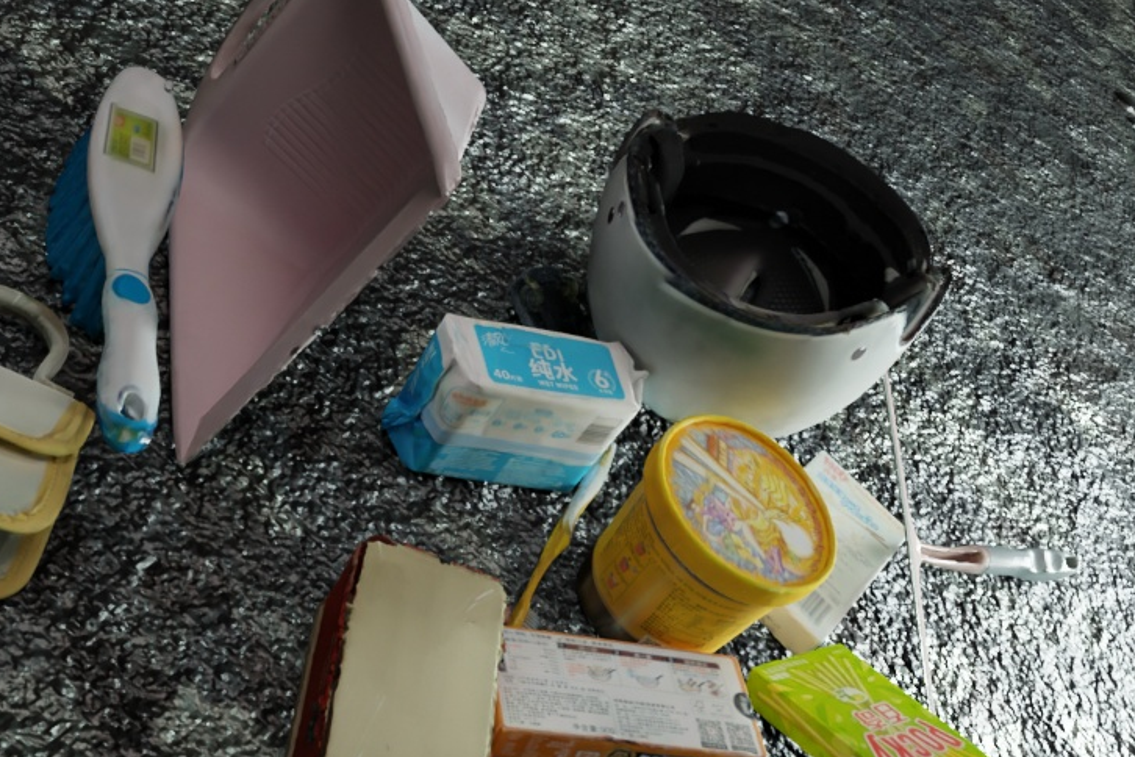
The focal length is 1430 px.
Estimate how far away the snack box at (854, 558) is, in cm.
94.9
